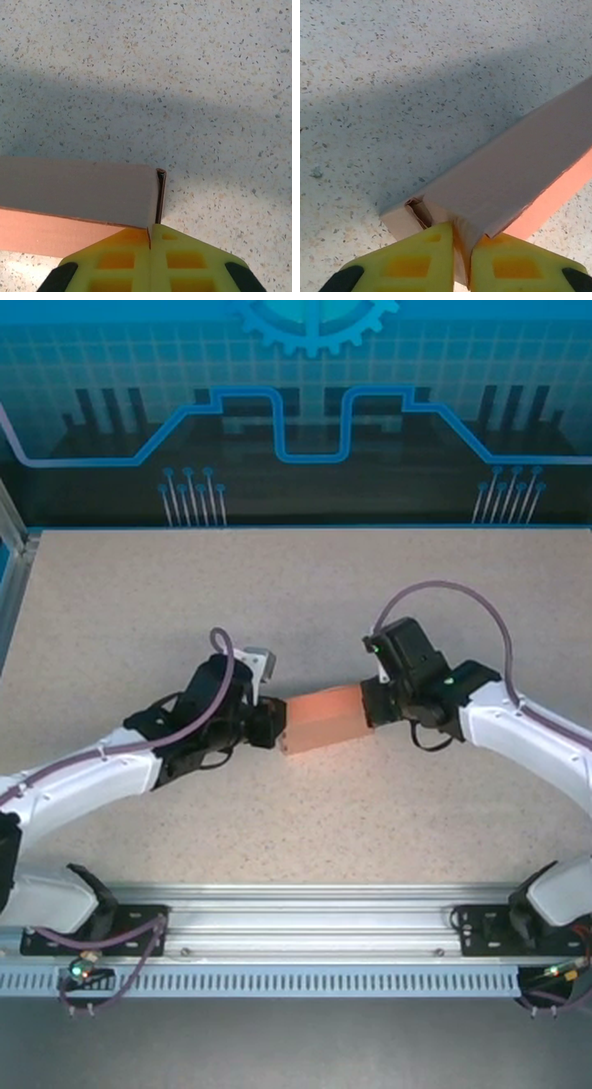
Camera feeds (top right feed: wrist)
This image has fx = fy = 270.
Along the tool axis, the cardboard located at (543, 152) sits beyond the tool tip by 0.029 meters.
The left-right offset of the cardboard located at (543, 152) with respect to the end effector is 0.032 meters right.
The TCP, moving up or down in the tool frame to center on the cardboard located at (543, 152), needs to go 0.017 meters up.
